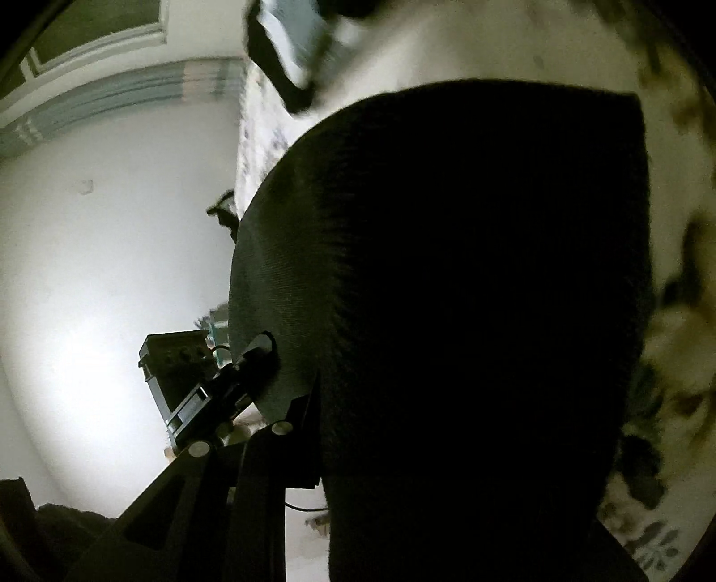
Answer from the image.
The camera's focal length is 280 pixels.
Operator: Estimate depth: the spot at (147, 168).
Robot: 4.1 feet or so.
Operator: How far off is the spot at (204, 207) from whoever took this picture?
Robot: Close to 5.1 feet.
Operator: Next, the distance between the spot at (204, 207) and the spot at (201, 146).
Robot: Just about 1.5 feet.
